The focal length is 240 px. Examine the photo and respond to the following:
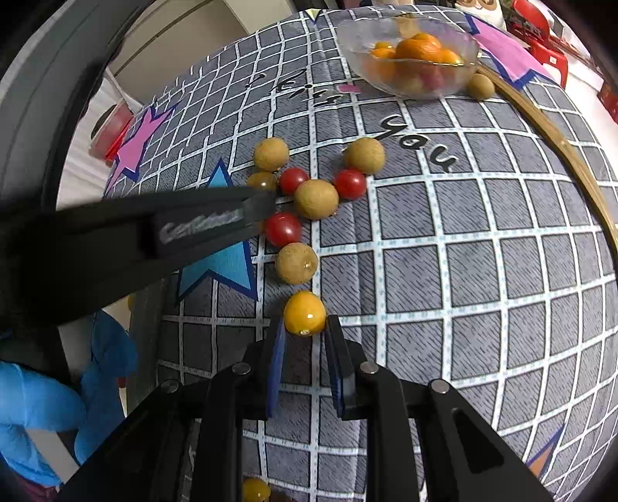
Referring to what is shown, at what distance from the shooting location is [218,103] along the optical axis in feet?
0.709

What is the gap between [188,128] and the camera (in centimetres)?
22.5

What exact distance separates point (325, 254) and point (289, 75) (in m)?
0.196

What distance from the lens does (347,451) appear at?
102 mm

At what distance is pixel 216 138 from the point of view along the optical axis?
0.641ft

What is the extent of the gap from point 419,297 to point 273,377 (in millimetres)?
80

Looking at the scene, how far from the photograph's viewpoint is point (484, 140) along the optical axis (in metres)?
0.109

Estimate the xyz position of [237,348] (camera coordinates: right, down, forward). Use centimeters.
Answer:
(-4.1, 5.3, 13.9)

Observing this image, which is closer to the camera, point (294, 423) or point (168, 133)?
point (294, 423)

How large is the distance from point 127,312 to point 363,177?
24.2 cm

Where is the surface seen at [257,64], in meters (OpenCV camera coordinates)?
(-0.058, -0.250, 0.217)

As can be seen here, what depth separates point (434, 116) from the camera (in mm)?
126

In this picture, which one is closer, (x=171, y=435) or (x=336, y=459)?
(x=171, y=435)

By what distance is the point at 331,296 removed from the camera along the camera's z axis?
127 mm

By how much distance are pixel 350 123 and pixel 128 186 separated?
0.971ft

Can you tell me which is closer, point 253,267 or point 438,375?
point 438,375

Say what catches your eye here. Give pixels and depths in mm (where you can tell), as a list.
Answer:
- longan (296, 263): 124 mm
- thin wooden strip (560, 146)
- bright yellow tomato (304, 312): 113 mm
- red tomato (282, 229): 132 mm

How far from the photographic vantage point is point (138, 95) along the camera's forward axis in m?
1.009
